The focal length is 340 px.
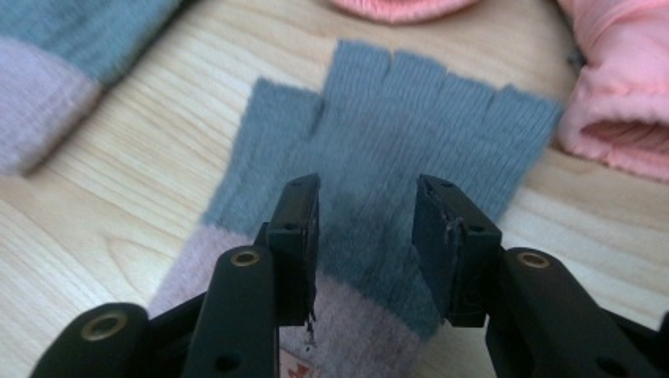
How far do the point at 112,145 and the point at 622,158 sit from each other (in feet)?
0.679

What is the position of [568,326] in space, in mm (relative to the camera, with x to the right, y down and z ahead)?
(35, 20, 50)

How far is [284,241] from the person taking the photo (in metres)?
0.071

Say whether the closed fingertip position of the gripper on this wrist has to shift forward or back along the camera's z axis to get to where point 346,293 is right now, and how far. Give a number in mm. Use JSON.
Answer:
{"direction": "back", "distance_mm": 18}

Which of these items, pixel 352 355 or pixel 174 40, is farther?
pixel 174 40

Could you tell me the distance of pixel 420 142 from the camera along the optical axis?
11.4cm

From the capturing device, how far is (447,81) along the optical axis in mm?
129

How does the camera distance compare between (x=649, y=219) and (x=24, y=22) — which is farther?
(x=24, y=22)

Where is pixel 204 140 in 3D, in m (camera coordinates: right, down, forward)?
(-0.056, -0.020, 0.147)

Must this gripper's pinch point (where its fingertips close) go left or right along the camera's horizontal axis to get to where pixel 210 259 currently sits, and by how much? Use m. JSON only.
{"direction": "left", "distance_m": 0.055}

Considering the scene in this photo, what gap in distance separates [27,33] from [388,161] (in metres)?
0.176

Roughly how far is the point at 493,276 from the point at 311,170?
67 mm

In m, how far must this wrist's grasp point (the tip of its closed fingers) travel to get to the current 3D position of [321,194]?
0.014

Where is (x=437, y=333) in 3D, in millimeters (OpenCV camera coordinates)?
(34, 48, 113)

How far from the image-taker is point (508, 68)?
6.07 inches

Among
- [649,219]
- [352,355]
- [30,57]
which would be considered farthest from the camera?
[30,57]

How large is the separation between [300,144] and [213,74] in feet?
0.224

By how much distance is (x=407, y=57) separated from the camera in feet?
0.469

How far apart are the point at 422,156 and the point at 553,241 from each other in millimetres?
61

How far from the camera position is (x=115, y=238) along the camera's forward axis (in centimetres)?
13.2

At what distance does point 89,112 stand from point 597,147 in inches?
8.42

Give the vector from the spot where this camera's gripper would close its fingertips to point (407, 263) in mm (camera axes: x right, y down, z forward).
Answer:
(12, 15, -14)

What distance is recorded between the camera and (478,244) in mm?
68

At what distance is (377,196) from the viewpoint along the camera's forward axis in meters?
0.107

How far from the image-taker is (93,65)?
0.489 ft

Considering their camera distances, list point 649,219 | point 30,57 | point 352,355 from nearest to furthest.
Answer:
point 352,355, point 649,219, point 30,57

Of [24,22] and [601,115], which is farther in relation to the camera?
[24,22]
